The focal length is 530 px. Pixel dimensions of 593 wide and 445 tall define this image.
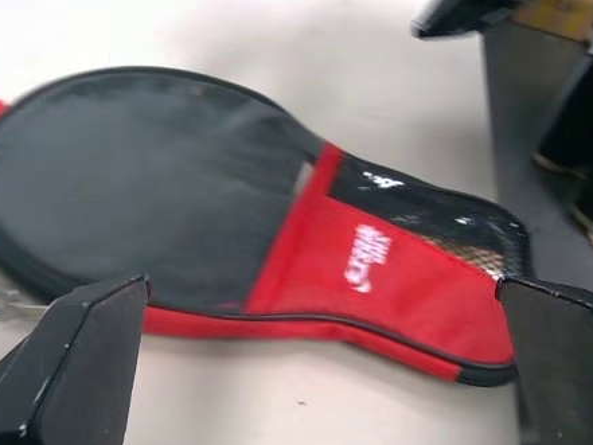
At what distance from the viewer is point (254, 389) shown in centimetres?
20.0

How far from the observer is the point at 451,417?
0.211 meters

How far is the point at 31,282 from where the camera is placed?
0.196 metres

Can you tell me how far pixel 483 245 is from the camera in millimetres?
252

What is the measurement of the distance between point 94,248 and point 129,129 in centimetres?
8.3

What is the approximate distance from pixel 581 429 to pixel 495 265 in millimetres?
176

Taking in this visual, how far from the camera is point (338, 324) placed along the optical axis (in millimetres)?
205

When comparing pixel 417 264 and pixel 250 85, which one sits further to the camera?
pixel 250 85

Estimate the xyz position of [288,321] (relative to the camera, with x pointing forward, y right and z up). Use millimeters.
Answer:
(204, -3, -39)

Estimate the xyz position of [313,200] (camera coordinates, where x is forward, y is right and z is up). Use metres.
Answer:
(0.256, 0.008, 0.010)

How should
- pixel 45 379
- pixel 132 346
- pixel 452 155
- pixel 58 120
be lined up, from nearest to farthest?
pixel 45 379 → pixel 132 346 → pixel 58 120 → pixel 452 155

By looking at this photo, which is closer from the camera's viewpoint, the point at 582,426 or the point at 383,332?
the point at 582,426

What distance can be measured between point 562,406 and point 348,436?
0.418 feet

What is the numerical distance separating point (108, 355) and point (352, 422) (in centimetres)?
14.2

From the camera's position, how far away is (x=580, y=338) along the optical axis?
0.078 meters

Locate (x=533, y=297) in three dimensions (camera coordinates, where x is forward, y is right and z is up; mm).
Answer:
(93, 42, -13)

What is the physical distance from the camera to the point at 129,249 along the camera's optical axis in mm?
216

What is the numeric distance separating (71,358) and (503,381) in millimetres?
195

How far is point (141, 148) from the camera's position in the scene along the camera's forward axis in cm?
26.3

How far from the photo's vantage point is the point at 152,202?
238 millimetres

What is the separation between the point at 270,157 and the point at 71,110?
0.105 metres

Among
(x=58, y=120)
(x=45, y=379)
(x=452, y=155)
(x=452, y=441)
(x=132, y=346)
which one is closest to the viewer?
(x=45, y=379)

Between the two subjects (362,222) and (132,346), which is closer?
(132,346)
